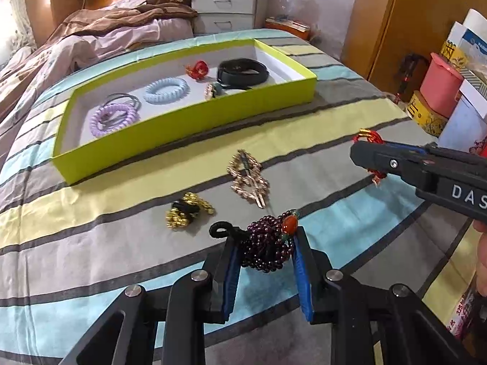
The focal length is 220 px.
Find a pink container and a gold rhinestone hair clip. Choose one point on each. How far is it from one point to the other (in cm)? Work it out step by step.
Pink container: pixel (444, 86), depth ≈ 60.9 cm
Gold rhinestone hair clip: pixel (249, 181), depth ≈ 16.9 cm
Gap across the image ≈ 78.5 cm
Depth gap = 60.9 - 16.9 = 44.0 cm
Straight-line distance = sqrt(gap across the image^2 + depth gap^2) = sqrt(78.5^2 + 44.0^2) = 90.0 cm
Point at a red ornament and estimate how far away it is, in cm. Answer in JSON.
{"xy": [197, 69], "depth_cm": 24.9}
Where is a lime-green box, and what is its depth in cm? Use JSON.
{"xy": [184, 118], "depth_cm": 17.3}
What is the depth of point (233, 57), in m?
0.30
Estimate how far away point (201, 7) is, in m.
0.98
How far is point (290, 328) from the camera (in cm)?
10.4
